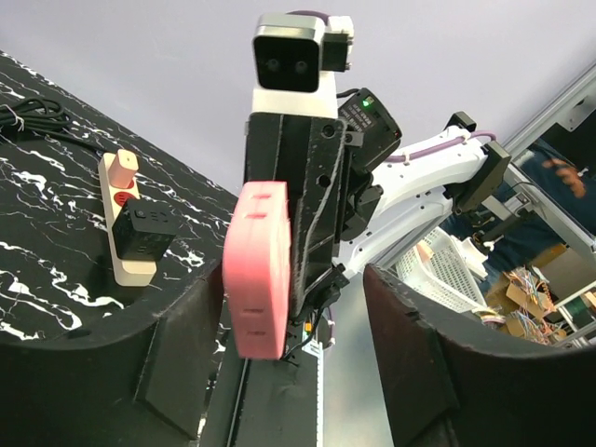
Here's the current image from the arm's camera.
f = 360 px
### If the plug were put where the black cube adapter is and the black cube adapter where the plug is, would the black cube adapter be moving away from the camera?
no

### If the gripper closed right now aiming at the black cube adapter, on which side of the black cube adapter, from the camera's view, would the gripper close, left or right?
right

### Suppose the plug is pushed on its right side, camera view. Does it slide toward the black cube adapter?
yes

### Towing the black cube adapter and the plug away from the lens together, is the plug the trailing one?
yes

